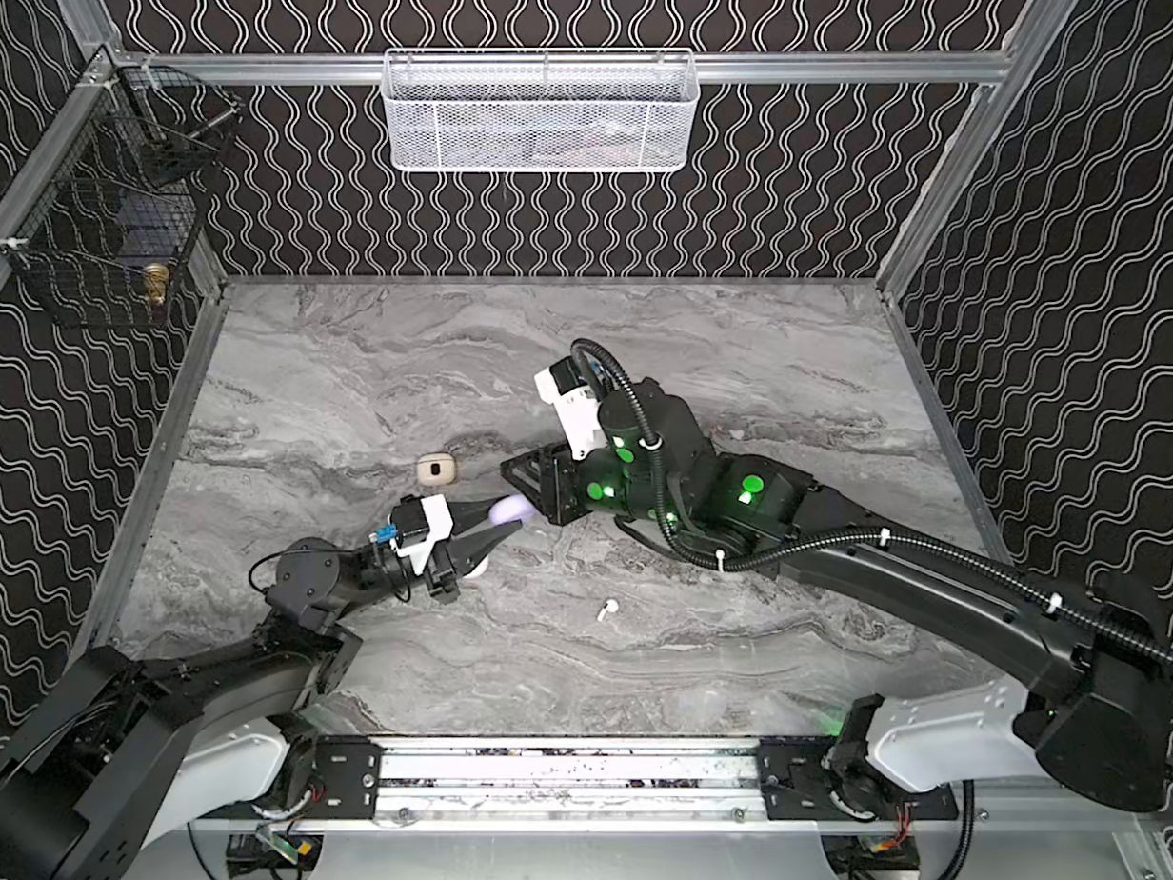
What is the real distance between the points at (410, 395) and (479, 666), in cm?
41.0
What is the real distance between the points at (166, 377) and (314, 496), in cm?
35.5
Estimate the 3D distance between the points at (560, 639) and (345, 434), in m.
0.418
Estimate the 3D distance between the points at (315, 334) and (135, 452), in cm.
31.3
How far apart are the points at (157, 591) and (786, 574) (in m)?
0.762
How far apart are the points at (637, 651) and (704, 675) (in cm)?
8.0
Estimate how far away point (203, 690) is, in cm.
50.0
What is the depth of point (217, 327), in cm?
118.4
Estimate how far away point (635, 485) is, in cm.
56.1
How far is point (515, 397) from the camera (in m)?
1.079
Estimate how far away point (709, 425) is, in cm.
105.0
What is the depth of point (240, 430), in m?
1.045
